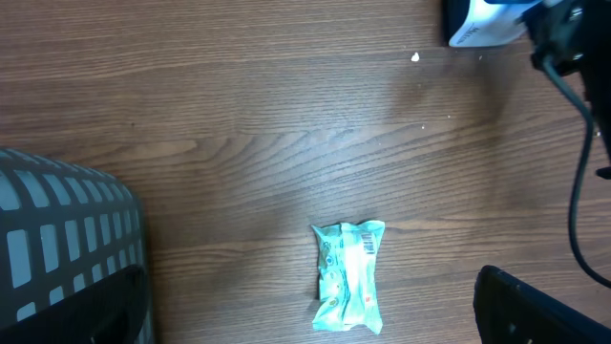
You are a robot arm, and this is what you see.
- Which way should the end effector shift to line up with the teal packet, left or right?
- right
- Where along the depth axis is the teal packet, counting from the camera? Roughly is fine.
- 0.35 m
